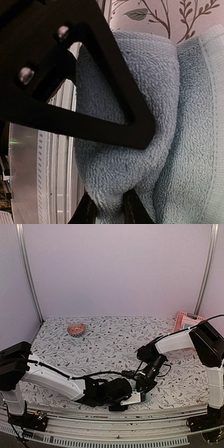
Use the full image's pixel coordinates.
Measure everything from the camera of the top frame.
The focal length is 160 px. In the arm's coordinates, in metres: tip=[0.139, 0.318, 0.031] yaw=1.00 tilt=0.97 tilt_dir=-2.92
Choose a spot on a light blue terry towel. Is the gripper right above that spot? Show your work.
Light blue terry towel: pixel (201, 116)
Going straight down, the gripper lands at: (136, 183)
Gap right in the image ≈ 0.051 m
Gap up in the image ≈ 0.045 m
Image right, in the arm's axes = (cos(yaw), sin(yaw)) = (cos(1.00), sin(1.00)) = (0.540, 0.841)
Image up, in the arm's axes = (-sin(yaw), cos(yaw)) = (-0.841, 0.540)
Move = gap right · image right + gap up · image up = 0.051 · (0.540, 0.841) + 0.045 · (-0.841, 0.540) = (-0.010, 0.067) m
Target = tip + move = (0.139, 0.318) + (-0.010, 0.067) = (0.129, 0.385) m
Length of the move = √((-0.010)² + 0.067²) = 0.068 m
Lined up (within 0.02 m)? 0.068 ≥ 0.02, so no
